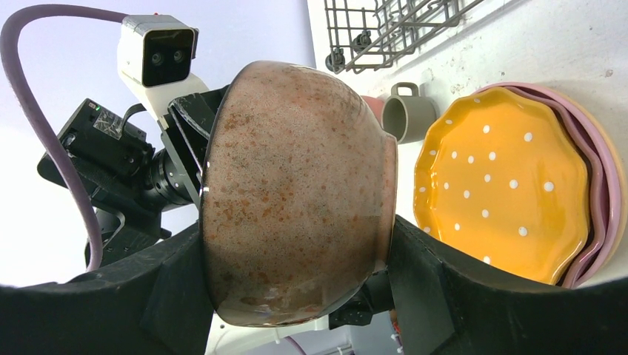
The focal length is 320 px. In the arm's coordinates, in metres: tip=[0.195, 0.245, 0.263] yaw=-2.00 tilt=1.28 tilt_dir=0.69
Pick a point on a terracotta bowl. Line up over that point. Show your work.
Terracotta bowl: pixel (299, 174)
Going straight down, the gripper lands at: (606, 162)
Gap right in the picture ≈ 0.027 m, ignoring height (the point only appears left of the landing spot because of the viewpoint)
Gap up in the picture ≈ 0.035 m, ignoring height (the point only appears below the landing spot because of the viewpoint)
Picture right, in the arm's axes = (cos(yaw), sin(yaw)) = (cos(-2.00), sin(-2.00)) = (-0.416, -0.909)
Picture up, in the arm's axes = (-sin(yaw), cos(yaw)) = (0.909, -0.416)
Move = gap right × picture right + gap up × picture up = 0.027 × (-0.416, -0.909) + 0.035 × (0.909, -0.416) = (0.021, -0.039) m
New position = tip + move = (0.195, 0.245) + (0.021, -0.039) = (0.216, 0.206) m
Length of the move = √(0.021² + (-0.039)²) = 0.044 m
Lined up to begin with (within 0.02 m)? 0.044 ≥ 0.02, so no
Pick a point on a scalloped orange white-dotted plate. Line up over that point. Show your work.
Scalloped orange white-dotted plate: pixel (502, 194)
Going straight down, the gripper lands at: (606, 162)
Gap right in the picture ≈ -0.064 m
Gap up in the picture ≈ -0.056 m
Picture right, in the arm's axes = (cos(yaw), sin(yaw)) = (cos(-2.00), sin(-2.00)) = (-0.416, -0.909)
Picture up, in the arm's axes = (-sin(yaw), cos(yaw)) = (0.909, -0.416)
Move = gap right × picture right + gap up × picture up = -0.064 × (-0.416, -0.909) + (-0.056) × (0.909, -0.416) = (-0.024, 0.081) m
New position = tip + move = (0.195, 0.245) + (-0.024, 0.081) = (0.171, 0.326) m
Length of the move = √((-0.024)² + 0.081²) = 0.084 m
Lined up to begin with (within 0.02 m)? 0.084 ≥ 0.02, so no
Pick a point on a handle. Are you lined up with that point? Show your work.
Handle: pixel (409, 85)
Going straight down, the gripper lands at: (606, 162)
Gap right in the picture ≈ -0.265 m
Gap up in the picture ≈ 0.005 m
Picture right, in the arm's axes = (cos(yaw), sin(yaw)) = (cos(-2.00), sin(-2.00)) = (-0.416, -0.909)
Picture up, in the arm's axes = (-sin(yaw), cos(yaw)) = (0.909, -0.416)
Move = gap right × picture right + gap up × picture up = -0.265 × (-0.416, -0.909) + 0.005 × (0.909, -0.416) = (0.115, 0.239) m
New position = tip + move = (0.195, 0.245) + (0.115, 0.239) = (0.310, 0.484) m
Length of the move = √(0.115² + 0.239²) = 0.265 m
Lined up (within 0.02 m)? 0.265 ≥ 0.02, so no
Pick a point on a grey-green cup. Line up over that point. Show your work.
Grey-green cup: pixel (409, 115)
Going straight down, the gripper lands at: (606, 162)
Gap right in the picture ≈ -0.219 m
Gap up in the picture ≈ -0.022 m, ignoring height (the point only appears above the landing spot because of the viewpoint)
Picture right, in the arm's axes = (cos(yaw), sin(yaw)) = (cos(-2.00), sin(-2.00)) = (-0.416, -0.909)
Picture up, in the arm's axes = (-sin(yaw), cos(yaw)) = (0.909, -0.416)
Move = gap right × picture right + gap up × picture up = -0.219 × (-0.416, -0.909) + (-0.022) × (0.909, -0.416) = (0.071, 0.208) m
New position = tip + move = (0.195, 0.245) + (0.071, 0.208) = (0.266, 0.453) m
Length of the move = √(0.071² + 0.208²) = 0.220 m
Lined up to begin with (within 0.02 m)? 0.220 ≥ 0.02, so no
